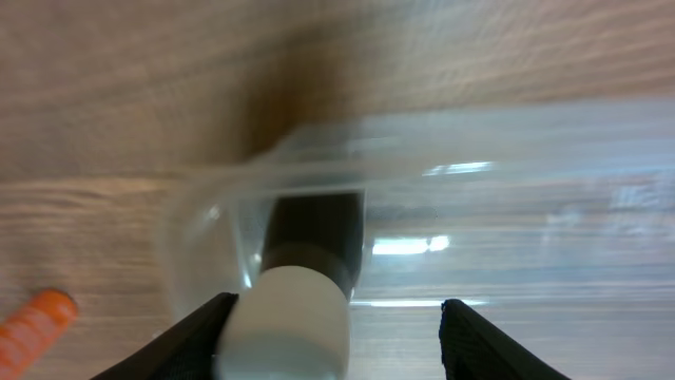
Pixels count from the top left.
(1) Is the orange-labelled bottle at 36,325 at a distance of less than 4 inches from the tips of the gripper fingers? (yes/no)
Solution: no
